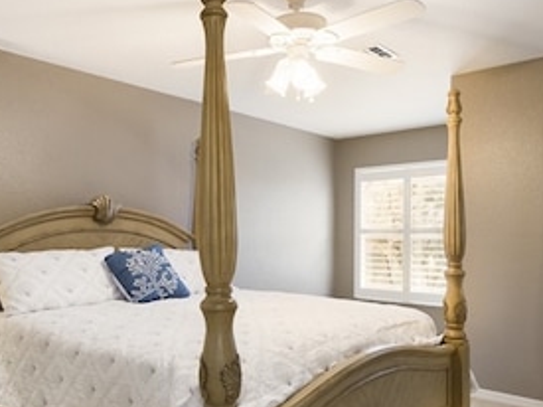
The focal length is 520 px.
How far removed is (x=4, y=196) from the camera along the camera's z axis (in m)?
3.38

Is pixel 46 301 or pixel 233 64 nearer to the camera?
pixel 46 301

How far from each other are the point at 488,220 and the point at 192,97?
2616 mm

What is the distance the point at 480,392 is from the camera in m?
3.98

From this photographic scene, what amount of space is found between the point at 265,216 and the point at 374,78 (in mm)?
1899

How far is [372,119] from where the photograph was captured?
5396 mm

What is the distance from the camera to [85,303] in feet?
10.0

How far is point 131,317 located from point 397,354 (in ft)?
4.47

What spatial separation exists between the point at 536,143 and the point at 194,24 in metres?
2.51

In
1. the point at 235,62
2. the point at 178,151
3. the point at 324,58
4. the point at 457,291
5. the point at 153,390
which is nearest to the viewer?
the point at 153,390

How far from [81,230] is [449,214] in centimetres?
246

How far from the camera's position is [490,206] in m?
4.04

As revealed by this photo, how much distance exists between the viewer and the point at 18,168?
11.4 ft

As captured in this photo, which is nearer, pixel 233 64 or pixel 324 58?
pixel 324 58

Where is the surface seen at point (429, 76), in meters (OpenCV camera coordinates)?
(1.17, -0.94, 4.08)

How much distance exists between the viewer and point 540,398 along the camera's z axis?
3.71m

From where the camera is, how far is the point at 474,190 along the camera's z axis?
412 centimetres

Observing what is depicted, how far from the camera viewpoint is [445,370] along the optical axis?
9.85ft

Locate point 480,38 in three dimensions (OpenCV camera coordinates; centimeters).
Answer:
(128, -100, 340)

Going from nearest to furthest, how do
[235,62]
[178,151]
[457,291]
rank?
1. [457,291]
2. [235,62]
3. [178,151]

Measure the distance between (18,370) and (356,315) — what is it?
68.1 inches

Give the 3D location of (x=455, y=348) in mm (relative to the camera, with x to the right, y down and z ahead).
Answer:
(1068, 864, 3079)

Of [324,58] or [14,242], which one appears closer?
[324,58]
